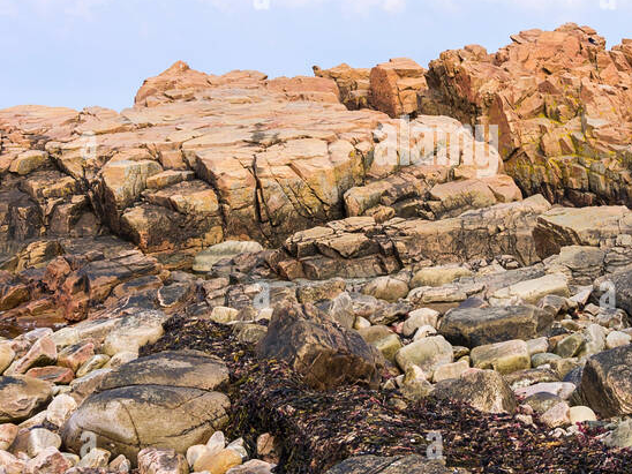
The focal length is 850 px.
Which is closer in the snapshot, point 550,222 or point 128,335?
point 128,335

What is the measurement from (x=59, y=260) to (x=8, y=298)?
2111mm

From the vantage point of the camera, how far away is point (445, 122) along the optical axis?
35.6 m

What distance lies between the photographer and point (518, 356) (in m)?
14.2

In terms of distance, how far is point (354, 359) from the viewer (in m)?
12.8

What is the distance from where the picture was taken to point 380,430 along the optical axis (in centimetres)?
1089

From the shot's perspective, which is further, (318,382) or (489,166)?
(489,166)

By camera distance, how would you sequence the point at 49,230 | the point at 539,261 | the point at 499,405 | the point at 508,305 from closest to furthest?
the point at 499,405
the point at 508,305
the point at 539,261
the point at 49,230

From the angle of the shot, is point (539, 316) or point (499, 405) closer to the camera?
point (499, 405)

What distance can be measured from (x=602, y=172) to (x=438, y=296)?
16.7 m

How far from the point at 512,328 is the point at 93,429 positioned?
750cm

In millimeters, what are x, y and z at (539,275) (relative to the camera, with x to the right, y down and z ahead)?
(5709, 978, 21326)

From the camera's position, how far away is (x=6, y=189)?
32.4 m

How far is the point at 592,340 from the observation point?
14847mm

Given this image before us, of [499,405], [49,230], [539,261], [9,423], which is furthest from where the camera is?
[49,230]

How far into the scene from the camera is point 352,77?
48.7m

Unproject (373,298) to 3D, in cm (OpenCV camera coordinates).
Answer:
(148, 153, 2154)

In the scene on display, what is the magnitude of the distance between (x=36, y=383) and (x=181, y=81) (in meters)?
35.2

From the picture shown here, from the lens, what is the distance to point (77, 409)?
1305 cm

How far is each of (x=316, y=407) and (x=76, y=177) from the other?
22.3 meters

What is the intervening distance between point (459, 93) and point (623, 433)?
1299 inches

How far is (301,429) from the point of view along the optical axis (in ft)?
37.6

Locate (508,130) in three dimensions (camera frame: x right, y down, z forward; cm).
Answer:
(875, -483, 3791)
